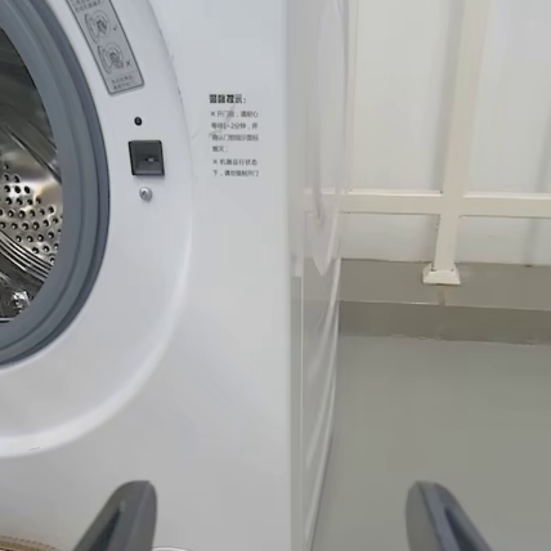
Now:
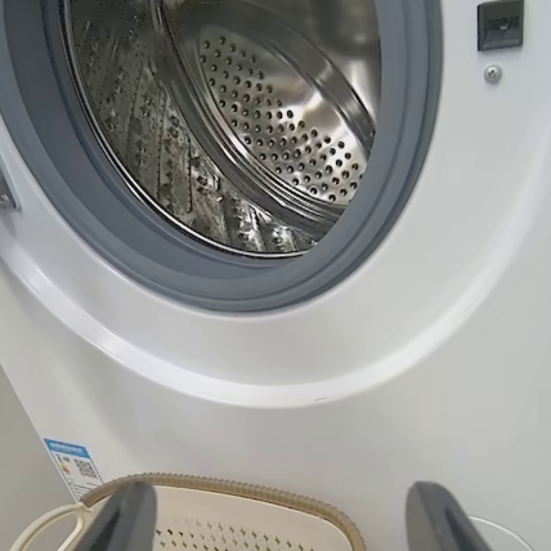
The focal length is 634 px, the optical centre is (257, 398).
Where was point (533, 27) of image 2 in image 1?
[170, 163]
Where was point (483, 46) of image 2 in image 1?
[136, 172]
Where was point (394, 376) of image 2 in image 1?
[92, 428]
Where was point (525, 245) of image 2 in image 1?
[180, 324]
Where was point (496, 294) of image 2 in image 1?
[163, 361]
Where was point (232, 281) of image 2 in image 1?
out of view
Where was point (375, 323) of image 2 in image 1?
[76, 382]
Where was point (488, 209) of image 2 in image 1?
[153, 294]
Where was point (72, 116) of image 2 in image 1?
out of view
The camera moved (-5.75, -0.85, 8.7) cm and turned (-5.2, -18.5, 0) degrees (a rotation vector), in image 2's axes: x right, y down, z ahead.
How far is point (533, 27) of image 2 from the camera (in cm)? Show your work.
Match in image 1: (170, 163)
Lens distortion: too large to triangulate
Depth: about 29.1 cm
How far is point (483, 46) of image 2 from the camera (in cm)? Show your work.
Match in image 1: (136, 172)
Lens distortion: too large to triangulate
Depth: about 30.6 cm
